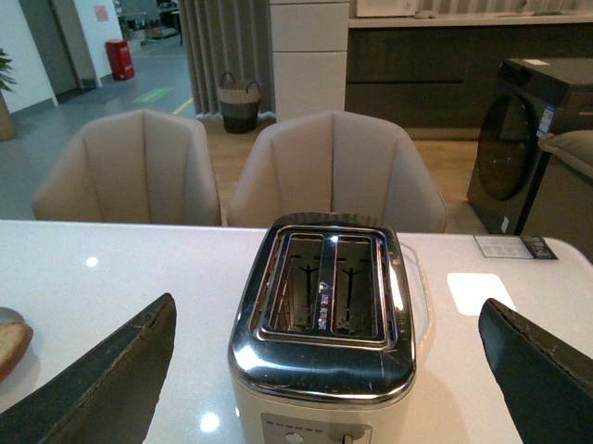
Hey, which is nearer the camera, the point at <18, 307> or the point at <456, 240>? point at <18, 307>
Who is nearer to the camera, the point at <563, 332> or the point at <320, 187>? point at <563, 332>
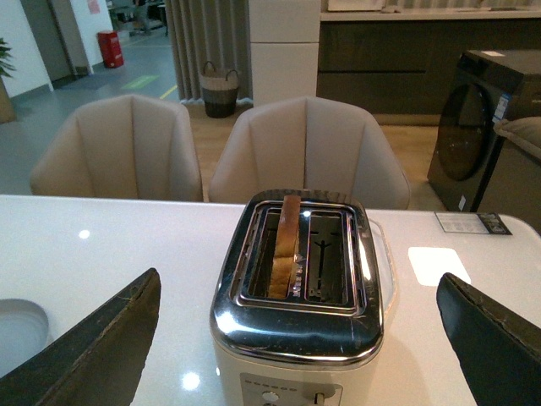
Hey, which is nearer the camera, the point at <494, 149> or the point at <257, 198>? point at <257, 198>
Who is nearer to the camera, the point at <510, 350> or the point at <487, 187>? point at <510, 350>
